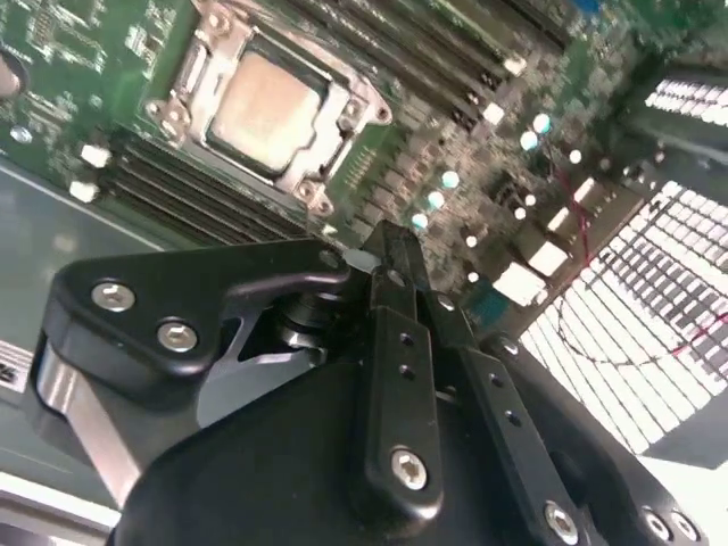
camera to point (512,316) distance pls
~0.249 m
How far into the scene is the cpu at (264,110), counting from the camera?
~0.212 m
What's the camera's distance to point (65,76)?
~0.213 m
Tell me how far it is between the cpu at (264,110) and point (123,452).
~0.182 m
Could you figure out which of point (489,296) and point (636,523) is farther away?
Point (489,296)
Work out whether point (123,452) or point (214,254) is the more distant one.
Point (214,254)
